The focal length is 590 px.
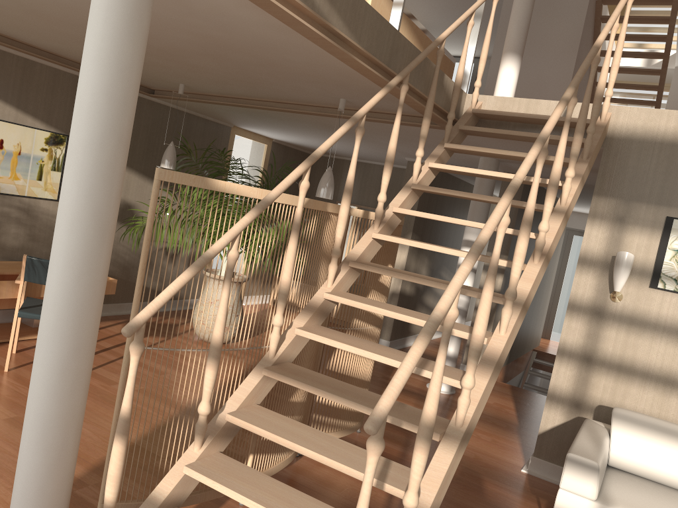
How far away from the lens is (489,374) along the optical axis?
2498 mm

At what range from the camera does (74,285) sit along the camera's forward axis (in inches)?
81.0

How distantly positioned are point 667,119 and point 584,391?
195 cm

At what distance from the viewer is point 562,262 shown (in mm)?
10798

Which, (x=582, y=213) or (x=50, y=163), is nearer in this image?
(x=50, y=163)

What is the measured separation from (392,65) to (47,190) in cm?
370

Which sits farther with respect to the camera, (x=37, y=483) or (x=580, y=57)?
(x=580, y=57)

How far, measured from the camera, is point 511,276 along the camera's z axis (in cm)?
264

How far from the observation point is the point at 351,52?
312 cm

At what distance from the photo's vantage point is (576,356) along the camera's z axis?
4.18m

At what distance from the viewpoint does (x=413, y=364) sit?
166cm

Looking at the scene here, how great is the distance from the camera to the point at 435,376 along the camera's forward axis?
75.7 inches

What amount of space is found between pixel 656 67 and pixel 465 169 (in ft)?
27.8

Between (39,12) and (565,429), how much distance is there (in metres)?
4.53

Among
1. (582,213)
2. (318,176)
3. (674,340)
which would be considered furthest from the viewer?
(582,213)

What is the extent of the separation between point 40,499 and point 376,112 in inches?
147

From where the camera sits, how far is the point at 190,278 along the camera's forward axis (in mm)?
2151

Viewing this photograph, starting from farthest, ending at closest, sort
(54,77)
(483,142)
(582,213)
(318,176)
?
(582,213) → (318,176) → (54,77) → (483,142)

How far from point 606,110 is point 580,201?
4.78 meters

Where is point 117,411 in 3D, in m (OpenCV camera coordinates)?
(-0.96, 0.68, 2.54)

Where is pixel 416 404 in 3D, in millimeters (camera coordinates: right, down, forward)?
(707, 1381, 5383)

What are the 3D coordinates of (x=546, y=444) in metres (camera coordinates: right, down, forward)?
(1.51, 1.38, 4.26)

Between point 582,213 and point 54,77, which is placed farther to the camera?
point 582,213
